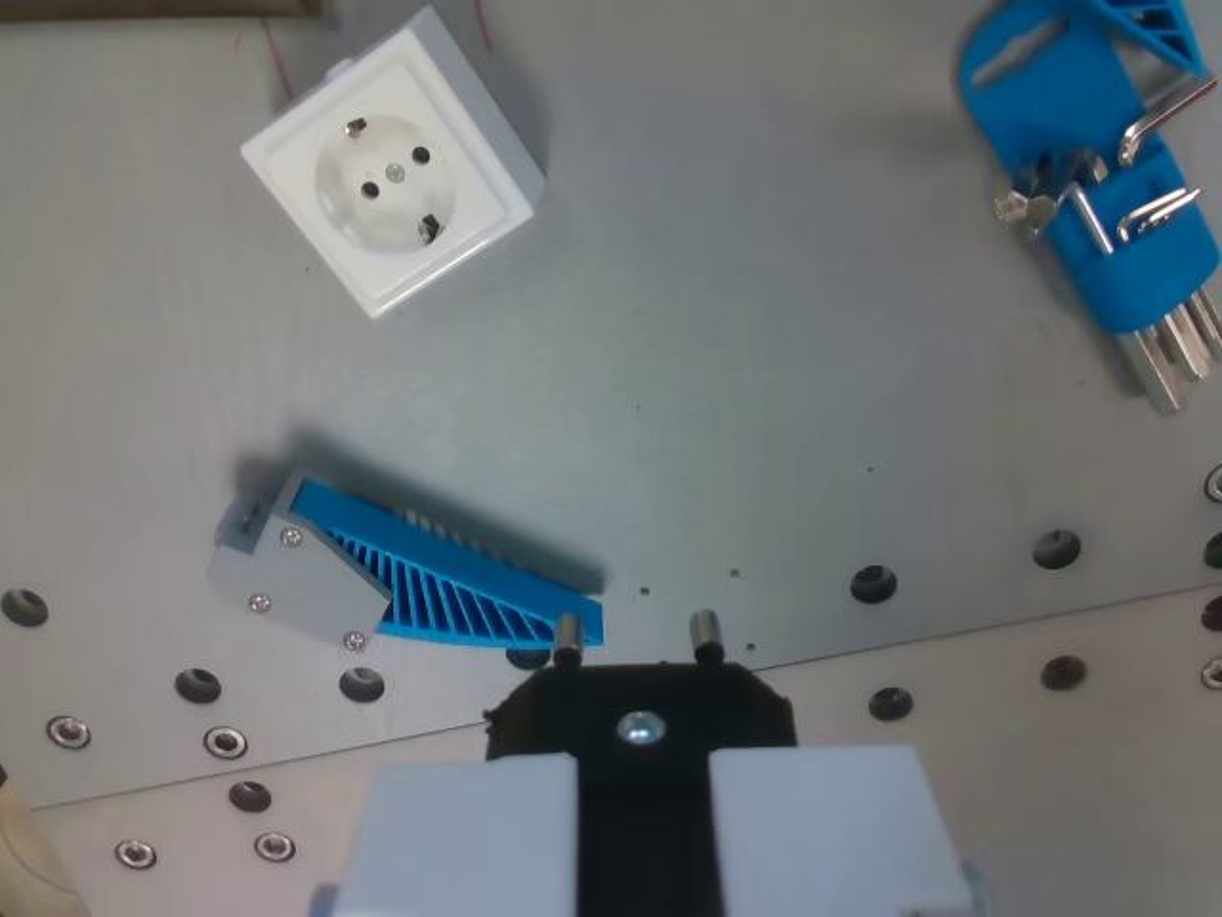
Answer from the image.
From this photo, how wide is the socket at (401, 170)? (Unit: cm)
=> 7.0 cm.
Need depth of the socket at (401, 170) from the camera. (Unit: cm)
=> 34.5 cm.
